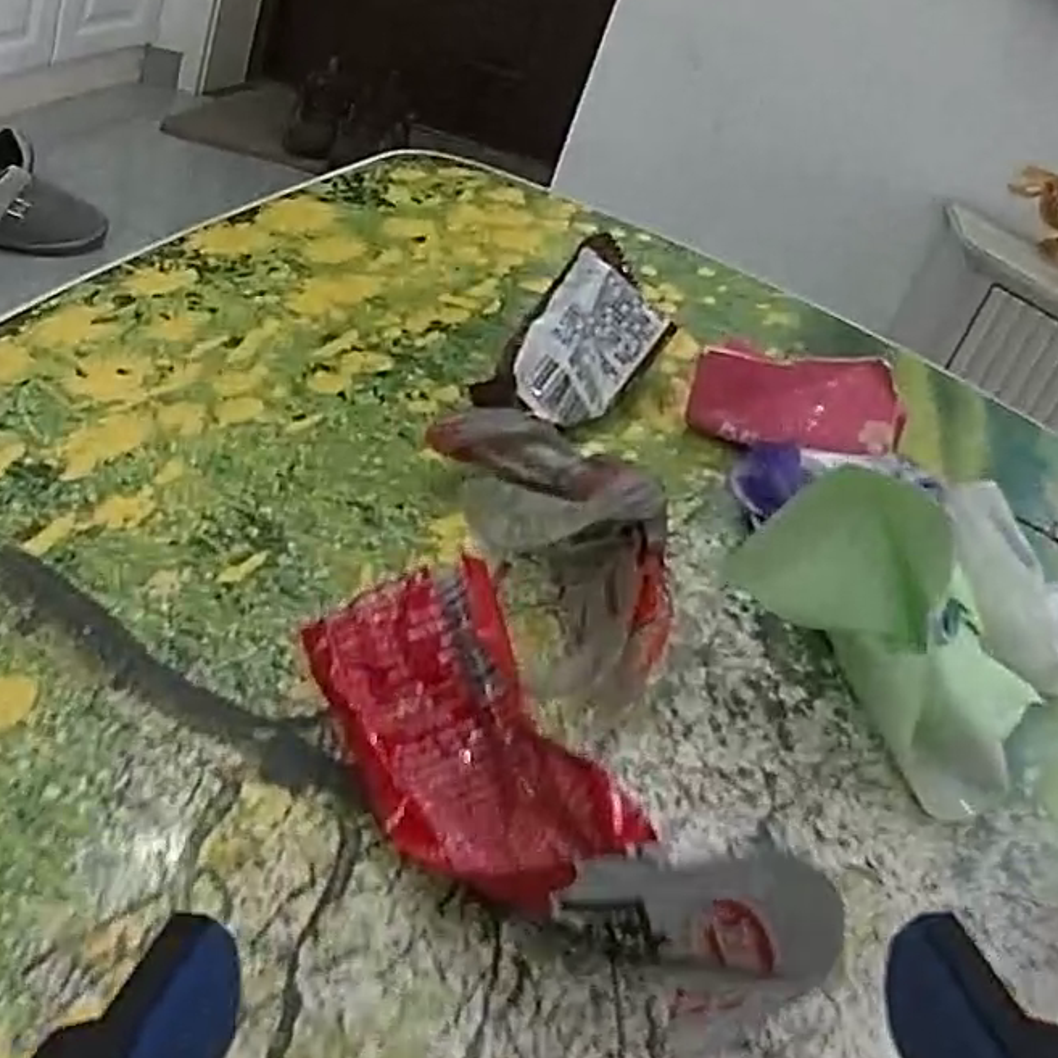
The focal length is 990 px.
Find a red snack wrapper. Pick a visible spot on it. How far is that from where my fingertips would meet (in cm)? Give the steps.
Where the fingertips would meet: at (562, 914), depth ≈ 13.1 cm
Red snack wrapper: at (475, 794), depth ≈ 18.1 cm
Forward = object depth - fingertip depth = 18.1 - 13.1 = 5.0 cm
Right of the fingertips ≈ -1.6 cm
Down from the fingertips ≈ -0.9 cm
Distance = √(forward² + right² + down²) = √(5.0² + (-1.6)² + (-0.9)²) = 5.3 cm
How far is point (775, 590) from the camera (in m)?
0.229
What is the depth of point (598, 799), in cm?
18.0
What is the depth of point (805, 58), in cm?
125.3
